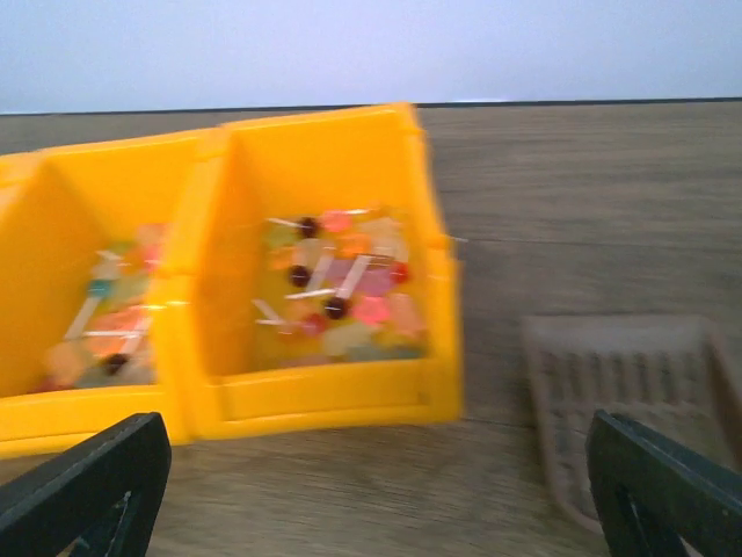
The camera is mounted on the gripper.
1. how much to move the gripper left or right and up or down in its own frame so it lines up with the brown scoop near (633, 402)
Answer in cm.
right 12.7 centimetres and down 7.7 centimetres
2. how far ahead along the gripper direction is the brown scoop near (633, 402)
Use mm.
104 millimetres
